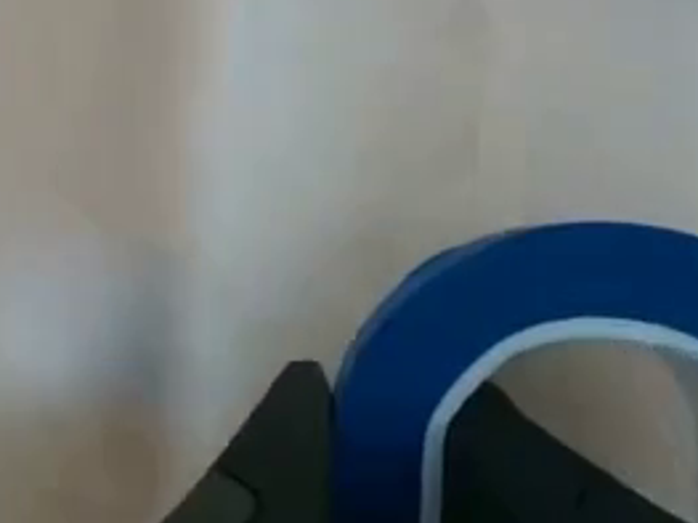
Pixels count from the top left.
What is the depth value of the point at column 372, row 516? In centimetres, please. Digits only. -> 8.8
Could you figure out which of the point at column 481, row 343 and the point at column 370, row 134 is farther away? -> point at column 370, row 134
What distance separates the point at column 203, row 428 from the camera? In centimetres, please. Digits only. -> 12.6
Please report the distance between the lens and the point at column 205, row 256. In centimetres, please. Digits only. -> 12.9
